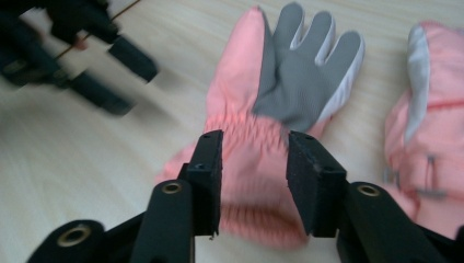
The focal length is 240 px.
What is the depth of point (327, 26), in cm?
21.1
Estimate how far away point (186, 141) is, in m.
0.204
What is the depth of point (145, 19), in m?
0.310
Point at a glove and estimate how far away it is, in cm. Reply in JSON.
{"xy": [282, 81], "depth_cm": 17.9}
